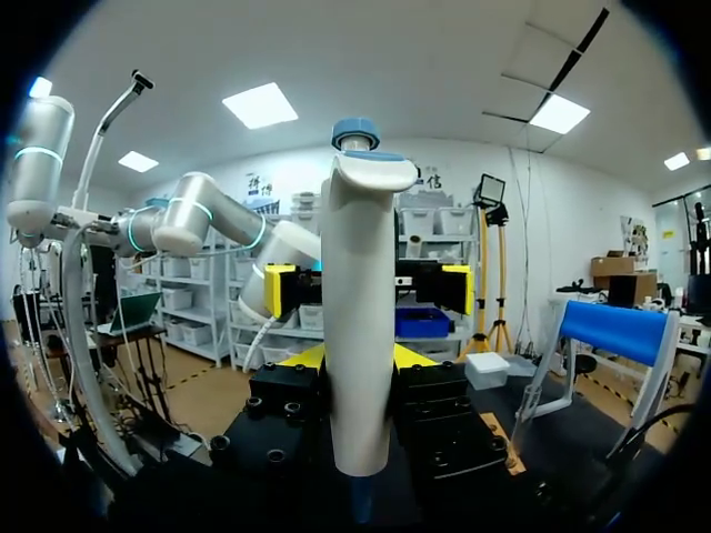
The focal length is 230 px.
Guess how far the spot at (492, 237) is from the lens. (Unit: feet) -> approx. 7.4 feet
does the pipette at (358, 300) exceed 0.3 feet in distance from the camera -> no
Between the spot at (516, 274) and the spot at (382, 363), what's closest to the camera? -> the spot at (382, 363)
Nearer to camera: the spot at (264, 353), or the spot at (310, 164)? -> the spot at (264, 353)
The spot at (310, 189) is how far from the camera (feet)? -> approx. 8.5 feet
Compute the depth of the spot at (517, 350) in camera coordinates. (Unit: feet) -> approx. 7.0 feet
